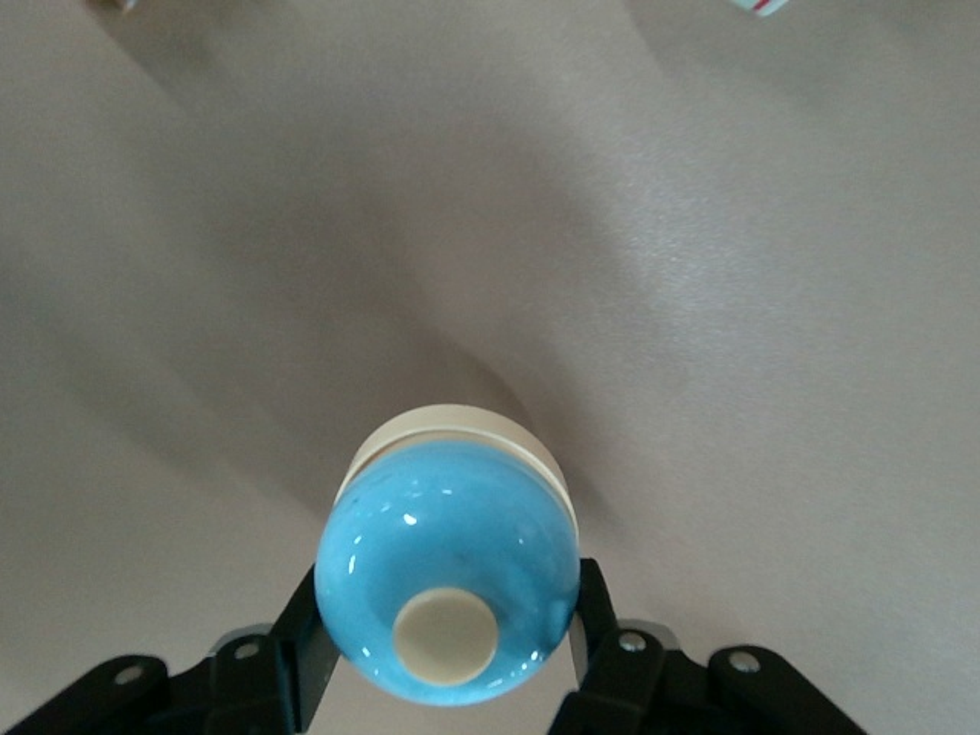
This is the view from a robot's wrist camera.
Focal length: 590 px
The physical width of the blue bell @ (450, 596) comes out to 2.1 inches.
